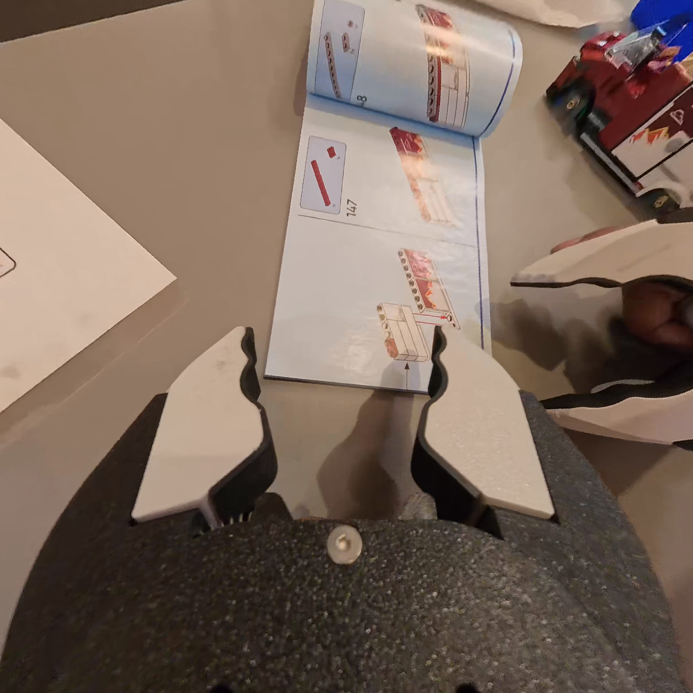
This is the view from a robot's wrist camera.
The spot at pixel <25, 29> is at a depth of 17.0 centimetres.
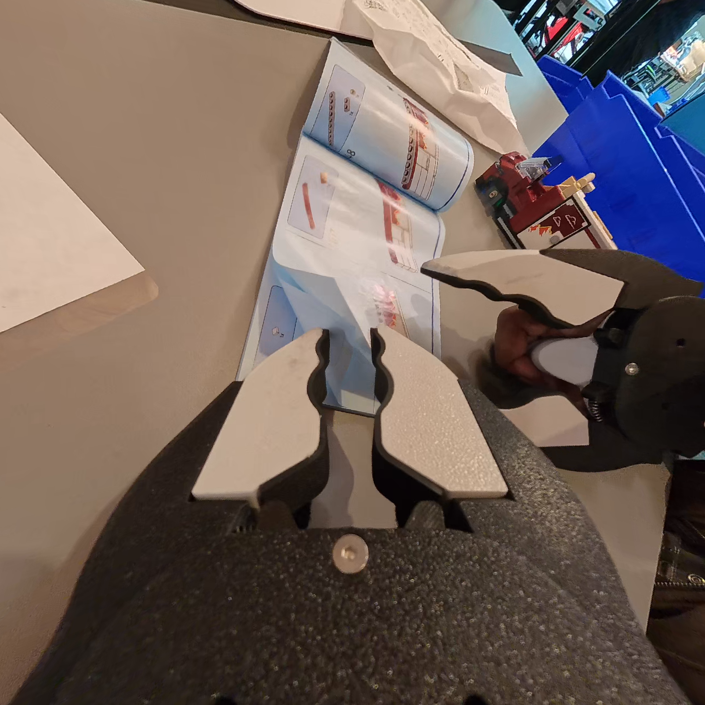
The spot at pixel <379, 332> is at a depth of 11.9 centimetres.
